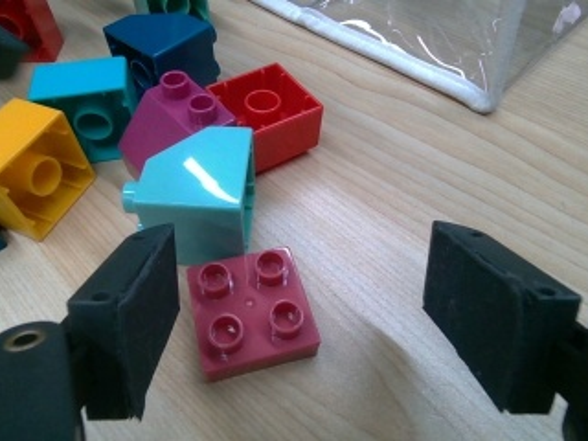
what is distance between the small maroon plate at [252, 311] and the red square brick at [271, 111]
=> Around 0.07 metres.
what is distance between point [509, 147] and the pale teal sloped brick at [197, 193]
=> Around 0.13 metres.
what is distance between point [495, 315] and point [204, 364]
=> Around 0.07 metres.
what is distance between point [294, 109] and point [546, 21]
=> Around 0.17 metres.
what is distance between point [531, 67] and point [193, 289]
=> Around 0.19 metres.
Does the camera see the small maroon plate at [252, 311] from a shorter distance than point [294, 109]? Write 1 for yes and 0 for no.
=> 1
